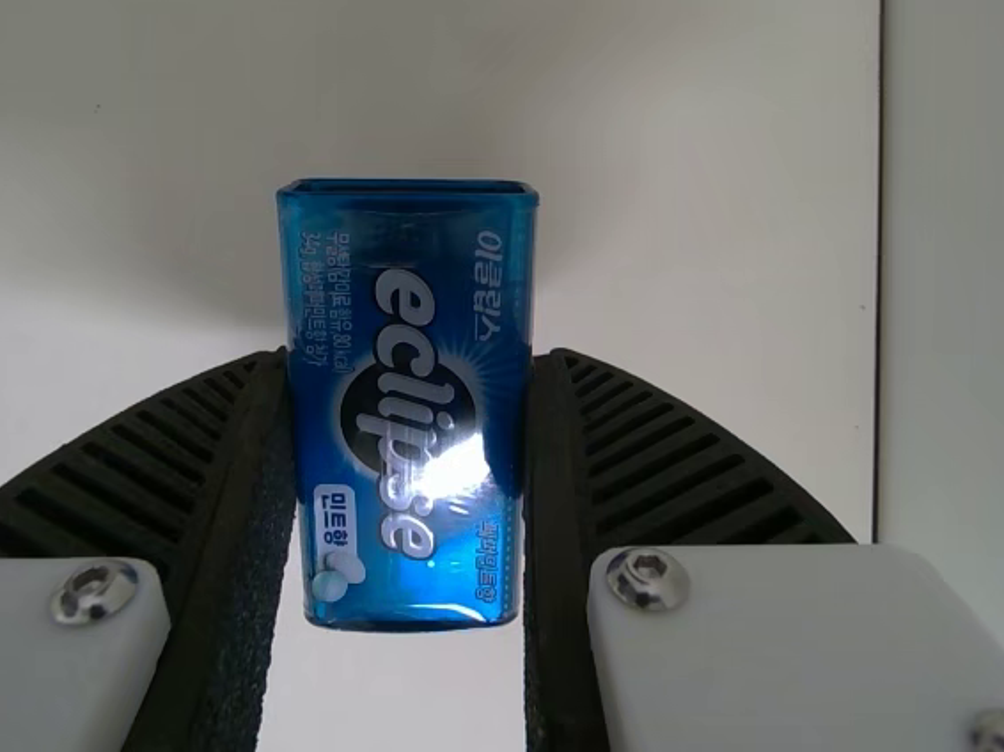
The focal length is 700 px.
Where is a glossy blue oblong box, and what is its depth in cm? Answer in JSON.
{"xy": [407, 566], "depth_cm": 11.2}
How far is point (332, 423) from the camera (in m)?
0.107
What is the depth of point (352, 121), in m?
0.150
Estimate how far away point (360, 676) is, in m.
0.179
